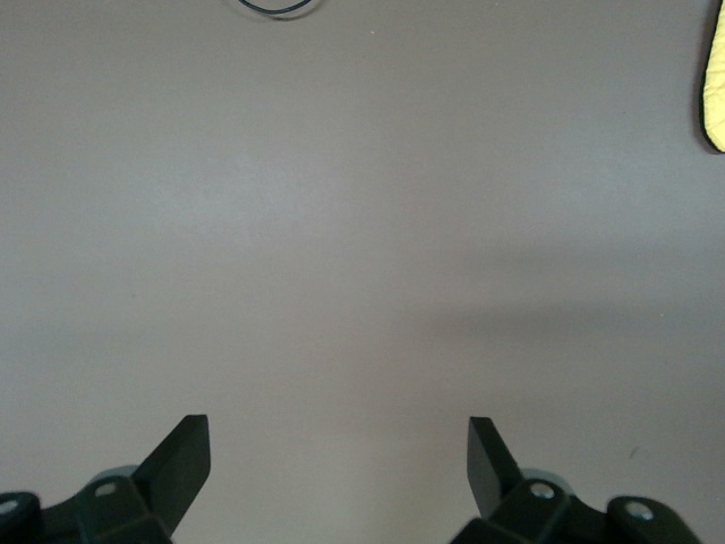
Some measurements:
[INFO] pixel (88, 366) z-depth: 0.647 meters.
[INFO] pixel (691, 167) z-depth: 0.570 meters.
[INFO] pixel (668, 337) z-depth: 0.600 meters.
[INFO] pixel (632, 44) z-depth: 0.555 meters.
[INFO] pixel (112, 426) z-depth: 0.658 meters.
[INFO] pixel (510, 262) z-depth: 0.596 meters.
